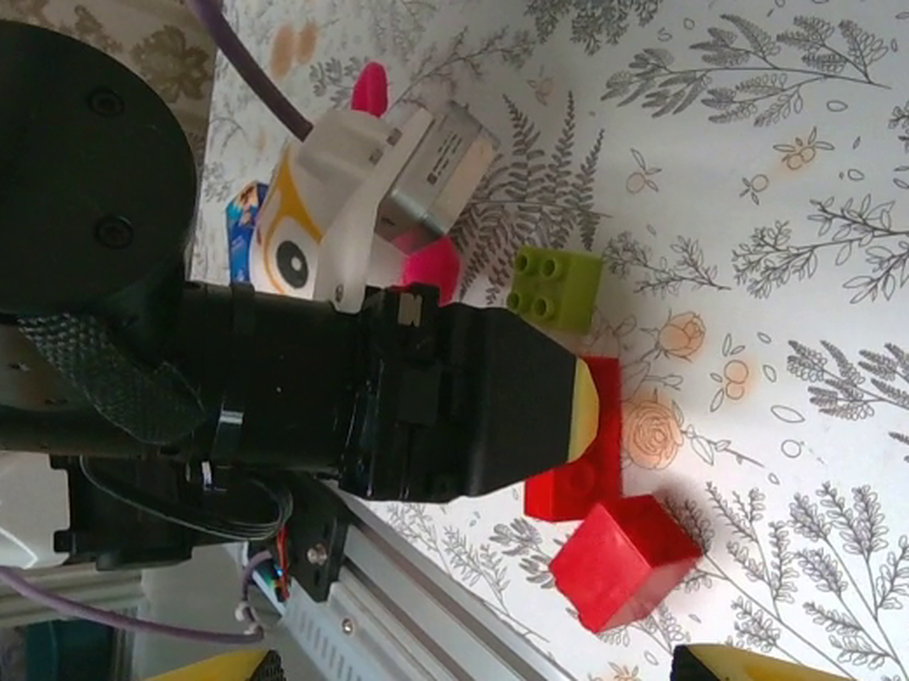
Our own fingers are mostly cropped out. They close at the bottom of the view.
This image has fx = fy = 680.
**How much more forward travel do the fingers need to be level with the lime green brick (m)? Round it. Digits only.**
0.20

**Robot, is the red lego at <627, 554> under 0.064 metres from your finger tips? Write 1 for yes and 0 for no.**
0

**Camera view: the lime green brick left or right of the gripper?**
right

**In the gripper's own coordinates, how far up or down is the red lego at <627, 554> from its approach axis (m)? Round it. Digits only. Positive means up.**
-0.07

